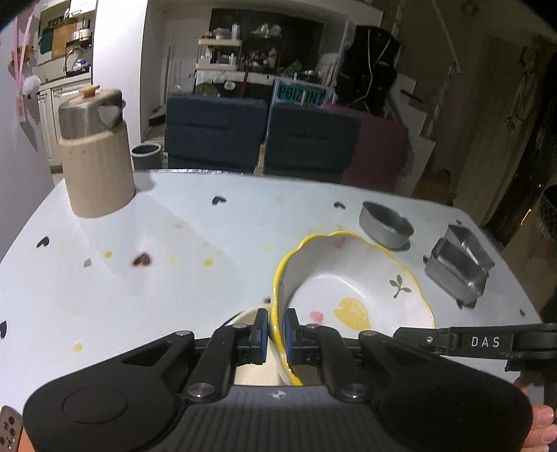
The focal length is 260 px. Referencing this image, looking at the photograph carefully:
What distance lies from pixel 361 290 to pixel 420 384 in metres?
0.166

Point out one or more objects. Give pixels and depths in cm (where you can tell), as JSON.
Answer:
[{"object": "steel pot", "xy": [97, 166], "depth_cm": 33.9}, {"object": "white tablecloth", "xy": [157, 285], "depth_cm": 32.4}, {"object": "white bowl", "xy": [348, 278], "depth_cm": 21.7}, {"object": "cream dish", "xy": [255, 375]}]

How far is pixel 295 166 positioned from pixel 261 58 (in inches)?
51.33

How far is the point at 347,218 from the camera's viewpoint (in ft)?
1.730

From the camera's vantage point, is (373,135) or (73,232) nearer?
(73,232)

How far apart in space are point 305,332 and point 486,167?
298.4 cm

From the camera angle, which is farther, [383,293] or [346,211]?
[346,211]

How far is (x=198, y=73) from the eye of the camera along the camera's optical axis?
154.7cm

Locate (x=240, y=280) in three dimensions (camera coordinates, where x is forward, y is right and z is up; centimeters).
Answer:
(36.0, -5.5, -3.8)

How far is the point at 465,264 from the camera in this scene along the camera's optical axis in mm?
428

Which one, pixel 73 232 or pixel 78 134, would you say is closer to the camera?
pixel 78 134

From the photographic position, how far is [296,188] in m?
0.577

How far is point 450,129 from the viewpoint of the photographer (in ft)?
6.672

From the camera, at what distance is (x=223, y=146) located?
87.4 centimetres

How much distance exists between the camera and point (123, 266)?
33.1 cm

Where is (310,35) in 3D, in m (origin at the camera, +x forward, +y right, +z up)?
(1.611, 0.269, 1.864)

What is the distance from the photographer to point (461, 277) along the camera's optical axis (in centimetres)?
42.5

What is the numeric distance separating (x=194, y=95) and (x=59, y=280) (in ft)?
2.574
